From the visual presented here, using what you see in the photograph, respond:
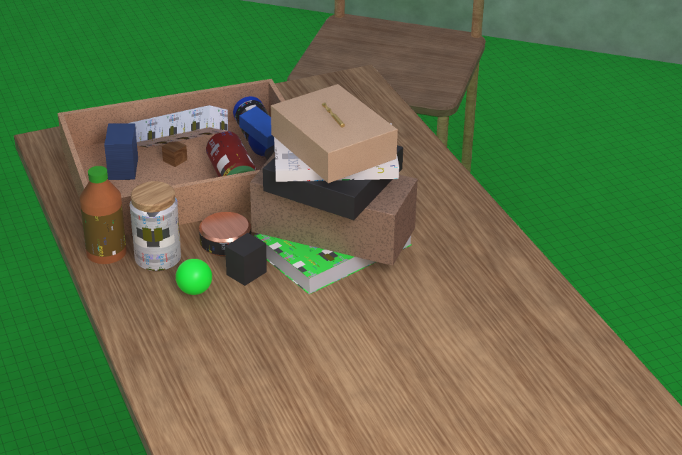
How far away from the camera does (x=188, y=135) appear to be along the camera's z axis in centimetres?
237.4

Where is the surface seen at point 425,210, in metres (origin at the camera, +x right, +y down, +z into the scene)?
(0.145, -0.029, 2.321)

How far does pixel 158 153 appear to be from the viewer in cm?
245.4

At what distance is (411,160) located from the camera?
2451mm

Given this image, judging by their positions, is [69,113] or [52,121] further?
[52,121]

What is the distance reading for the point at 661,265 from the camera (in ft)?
11.67

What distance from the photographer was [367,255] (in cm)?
214.6

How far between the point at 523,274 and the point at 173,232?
564mm

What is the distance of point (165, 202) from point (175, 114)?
1.009 feet

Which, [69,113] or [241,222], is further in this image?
[69,113]

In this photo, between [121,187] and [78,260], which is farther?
[121,187]

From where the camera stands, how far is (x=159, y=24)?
4635 mm

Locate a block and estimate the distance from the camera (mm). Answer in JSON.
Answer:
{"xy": [121, 151], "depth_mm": 2348}

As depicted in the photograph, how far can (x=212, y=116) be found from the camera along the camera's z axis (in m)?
2.32

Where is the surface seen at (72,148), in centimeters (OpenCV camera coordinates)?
(-46.1, -13.5, 232.9)

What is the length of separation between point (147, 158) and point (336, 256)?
47.3cm

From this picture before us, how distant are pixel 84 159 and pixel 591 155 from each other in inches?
77.39

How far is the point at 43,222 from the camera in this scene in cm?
368.0
